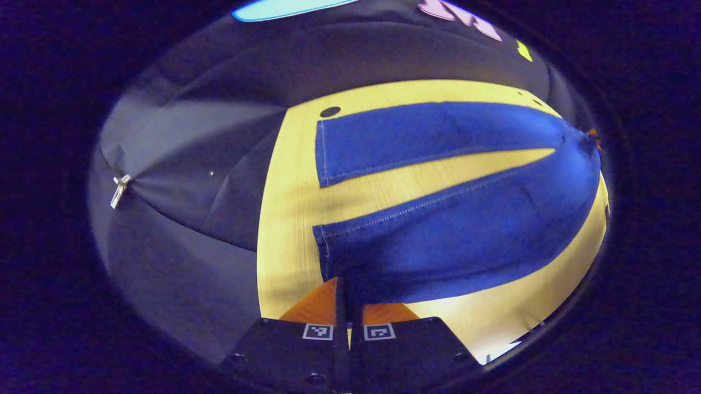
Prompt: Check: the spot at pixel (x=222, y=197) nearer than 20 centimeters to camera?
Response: no

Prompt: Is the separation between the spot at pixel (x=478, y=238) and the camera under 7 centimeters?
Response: no

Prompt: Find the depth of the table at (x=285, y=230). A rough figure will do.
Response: approx. 22 centimeters

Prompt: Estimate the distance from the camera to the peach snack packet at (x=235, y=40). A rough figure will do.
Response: The camera can't see the peach snack packet from here.

